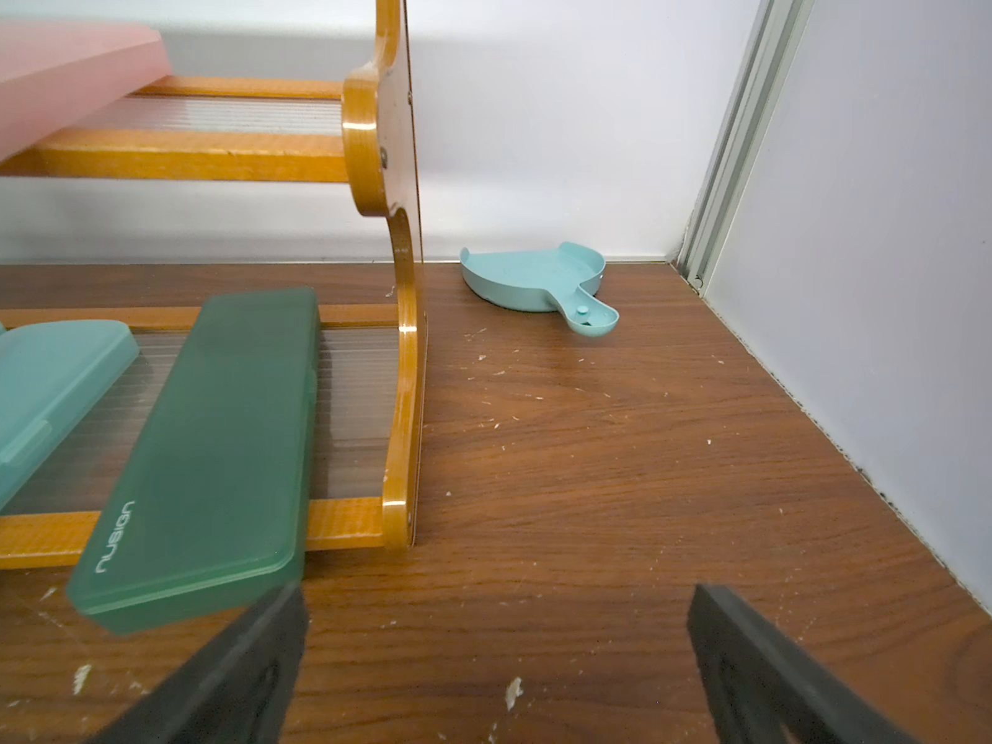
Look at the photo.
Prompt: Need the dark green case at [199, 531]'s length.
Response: 192 mm.

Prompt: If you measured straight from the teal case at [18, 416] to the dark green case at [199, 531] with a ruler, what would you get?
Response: 148 mm.

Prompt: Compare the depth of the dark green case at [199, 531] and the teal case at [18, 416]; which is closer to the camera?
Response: The dark green case.

